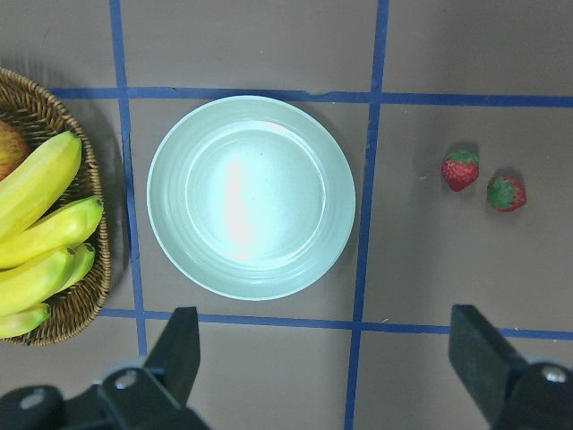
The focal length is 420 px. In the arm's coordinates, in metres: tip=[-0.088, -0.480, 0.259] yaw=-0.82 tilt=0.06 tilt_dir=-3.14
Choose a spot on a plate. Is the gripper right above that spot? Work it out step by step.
Plate: pixel (252, 197)
Going straight down, the gripper lands at: (322, 188)
Gap right in the picture ≈ -0.068 m
Gap up in the picture ≈ -0.009 m
Picture right, in the arm's axes = (cos(yaw), sin(yaw)) = (cos(-0.82), sin(-0.82)) = (0.682, -0.731)
Picture up, in the arm's axes = (-sin(yaw), cos(yaw)) = (0.731, 0.682)
Move = gap right · picture right + gap up · picture up = -0.068 · (0.682, -0.731) + (-0.009) · (0.731, 0.682) = (-0.053, 0.044) m
Target = tip + move = (-0.088, -0.480) + (-0.053, 0.044) = (-0.141, -0.436) m
Length of the move = √((-0.053)² + 0.044²) = 0.069 m
Lined up (within 0.02 m)? 0.069 ≥ 0.02, so no
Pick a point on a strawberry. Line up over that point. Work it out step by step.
Strawberry: pixel (460, 166)
Going straight down, the gripper lands at: (322, 188)
Gap right in the picture ≈ 0.122 m
Gap up in the picture ≈ 0.023 m
Picture right, in the arm's axes = (cos(yaw), sin(yaw)) = (cos(-0.82), sin(-0.82)) = (0.682, -0.731)
Picture up, in the arm's axes = (-sin(yaw), cos(yaw)) = (0.731, 0.682)
Move = gap right · picture right + gap up · picture up = 0.122 · (0.682, -0.731) + 0.023 · (0.731, 0.682) = (0.100, -0.073) m
Target = tip + move = (-0.088, -0.480) + (0.100, -0.073) = (0.012, -0.553) m
Length of the move = √(0.100² + (-0.073)²) = 0.124 m
Lined up already (within 0.02 m)? 0.124 ≥ 0.02, so no
